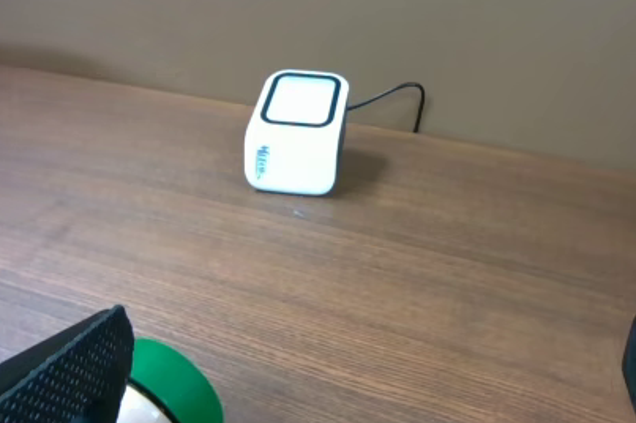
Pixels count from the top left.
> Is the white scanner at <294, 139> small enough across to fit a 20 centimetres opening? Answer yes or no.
yes
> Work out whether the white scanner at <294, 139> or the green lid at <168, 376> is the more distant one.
the white scanner
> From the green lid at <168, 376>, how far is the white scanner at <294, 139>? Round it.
0.27 metres
